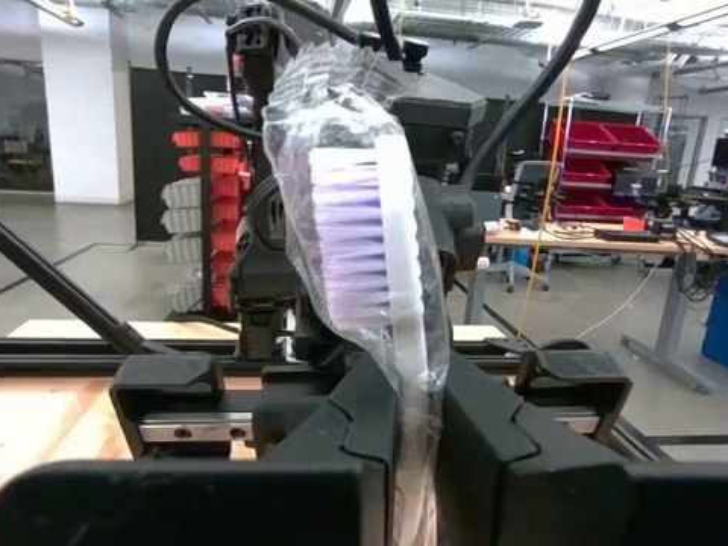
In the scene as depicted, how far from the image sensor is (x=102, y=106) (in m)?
4.93

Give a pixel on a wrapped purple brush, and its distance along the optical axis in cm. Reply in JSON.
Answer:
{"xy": [364, 228], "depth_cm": 8.6}

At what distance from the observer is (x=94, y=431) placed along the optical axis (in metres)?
0.48

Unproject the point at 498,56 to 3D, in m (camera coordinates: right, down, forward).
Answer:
(1.400, -2.256, 5.087)

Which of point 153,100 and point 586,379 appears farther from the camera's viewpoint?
point 153,100

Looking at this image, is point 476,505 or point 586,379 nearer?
point 476,505

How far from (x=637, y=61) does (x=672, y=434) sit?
4419 mm

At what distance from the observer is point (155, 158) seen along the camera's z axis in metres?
4.11

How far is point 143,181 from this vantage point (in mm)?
4148

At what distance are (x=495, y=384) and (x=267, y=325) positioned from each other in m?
0.55

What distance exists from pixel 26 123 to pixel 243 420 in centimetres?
598.3

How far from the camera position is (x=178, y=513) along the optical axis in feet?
0.11

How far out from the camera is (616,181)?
477.6 centimetres

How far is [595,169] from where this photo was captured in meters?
4.86

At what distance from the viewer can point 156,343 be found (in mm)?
617

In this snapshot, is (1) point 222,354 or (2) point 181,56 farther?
(2) point 181,56

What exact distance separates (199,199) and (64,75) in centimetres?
350.2

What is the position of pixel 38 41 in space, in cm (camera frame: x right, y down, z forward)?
(-318.9, -226.7, 469.5)
